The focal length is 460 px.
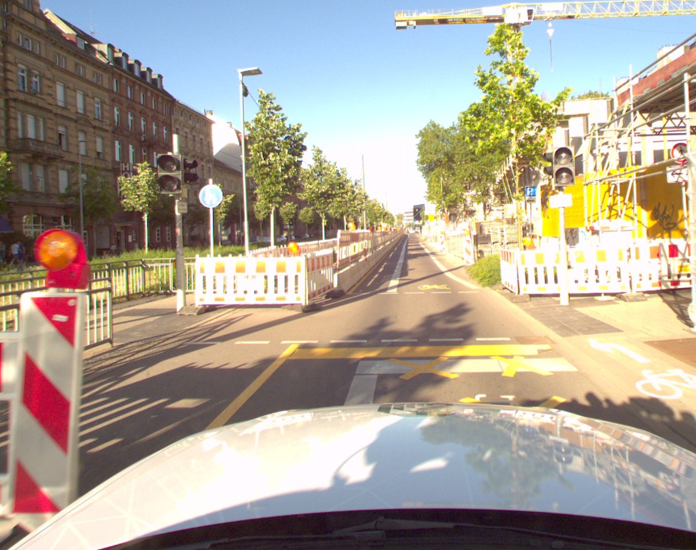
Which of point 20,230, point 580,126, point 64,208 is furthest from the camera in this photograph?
point 64,208

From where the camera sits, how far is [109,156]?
48665 mm

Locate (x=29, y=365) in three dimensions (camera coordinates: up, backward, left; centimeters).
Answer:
(-45, -275, 164)

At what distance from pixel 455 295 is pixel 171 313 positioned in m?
6.05

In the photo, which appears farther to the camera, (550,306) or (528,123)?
(528,123)

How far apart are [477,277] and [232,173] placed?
71006 mm

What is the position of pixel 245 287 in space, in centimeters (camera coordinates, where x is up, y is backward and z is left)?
(-28, -1259, 256)

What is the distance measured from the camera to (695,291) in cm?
568

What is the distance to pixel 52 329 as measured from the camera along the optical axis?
2.59 meters

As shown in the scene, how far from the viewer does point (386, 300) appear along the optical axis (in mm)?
10520

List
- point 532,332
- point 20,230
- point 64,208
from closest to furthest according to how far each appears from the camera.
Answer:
1. point 532,332
2. point 20,230
3. point 64,208

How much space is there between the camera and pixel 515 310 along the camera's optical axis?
858 cm

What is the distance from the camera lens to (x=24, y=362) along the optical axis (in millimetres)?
2763

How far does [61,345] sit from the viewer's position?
258 centimetres

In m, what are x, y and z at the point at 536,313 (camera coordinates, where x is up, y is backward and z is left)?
(-0.69, -8.01, -3.42)

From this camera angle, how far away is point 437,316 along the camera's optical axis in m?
8.30

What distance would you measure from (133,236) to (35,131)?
15.5 meters

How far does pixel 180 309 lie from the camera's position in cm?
965

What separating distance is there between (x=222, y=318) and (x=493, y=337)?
16.9 ft

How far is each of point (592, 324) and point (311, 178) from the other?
845 inches

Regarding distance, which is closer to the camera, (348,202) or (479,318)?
(479,318)

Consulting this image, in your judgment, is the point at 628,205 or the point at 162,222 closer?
the point at 628,205

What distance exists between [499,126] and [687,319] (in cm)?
948
